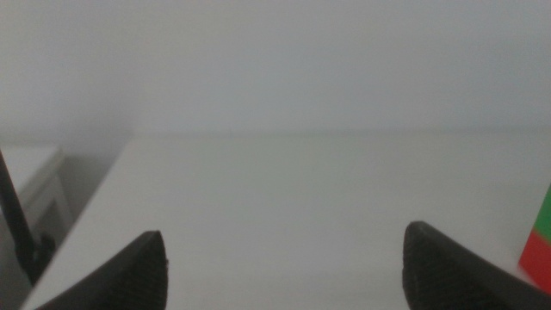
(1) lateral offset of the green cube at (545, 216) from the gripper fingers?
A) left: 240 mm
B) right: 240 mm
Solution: B
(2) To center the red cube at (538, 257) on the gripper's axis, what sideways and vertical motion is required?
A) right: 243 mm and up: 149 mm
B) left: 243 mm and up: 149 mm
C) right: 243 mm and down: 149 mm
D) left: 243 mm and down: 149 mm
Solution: C
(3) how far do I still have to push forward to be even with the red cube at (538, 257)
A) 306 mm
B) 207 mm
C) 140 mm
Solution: B
